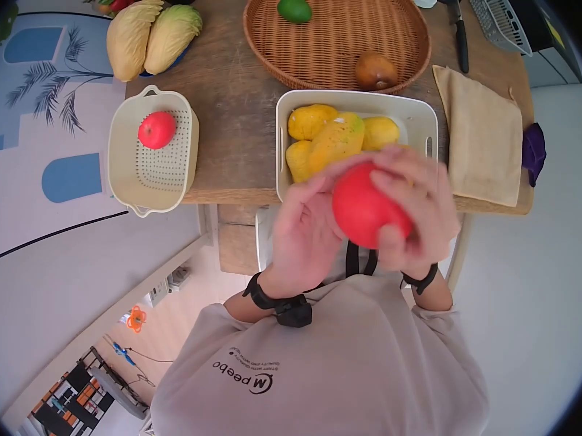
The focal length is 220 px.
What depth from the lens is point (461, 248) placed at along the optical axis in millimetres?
1196

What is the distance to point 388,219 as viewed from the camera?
6.63 inches

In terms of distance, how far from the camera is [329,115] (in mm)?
312

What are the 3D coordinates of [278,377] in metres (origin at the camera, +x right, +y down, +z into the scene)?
(-0.012, 0.182, 0.209)

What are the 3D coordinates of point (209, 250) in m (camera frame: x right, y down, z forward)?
(-0.504, 0.201, 1.321)

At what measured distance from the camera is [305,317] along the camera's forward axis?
0.262 m

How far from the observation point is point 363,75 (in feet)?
0.935

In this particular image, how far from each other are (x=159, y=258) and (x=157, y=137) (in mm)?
623

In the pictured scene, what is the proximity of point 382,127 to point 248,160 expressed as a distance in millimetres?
246

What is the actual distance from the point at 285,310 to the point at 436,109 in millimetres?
457

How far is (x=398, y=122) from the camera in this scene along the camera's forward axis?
35.2 cm

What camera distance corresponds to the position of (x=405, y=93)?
340mm

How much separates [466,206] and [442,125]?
187mm

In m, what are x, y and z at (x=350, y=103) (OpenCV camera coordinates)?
(0.102, -0.193, 0.333)

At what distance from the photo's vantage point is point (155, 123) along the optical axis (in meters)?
0.343

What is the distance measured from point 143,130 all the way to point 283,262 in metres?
0.374

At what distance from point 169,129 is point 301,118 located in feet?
0.834

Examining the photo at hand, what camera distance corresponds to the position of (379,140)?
11.98 inches
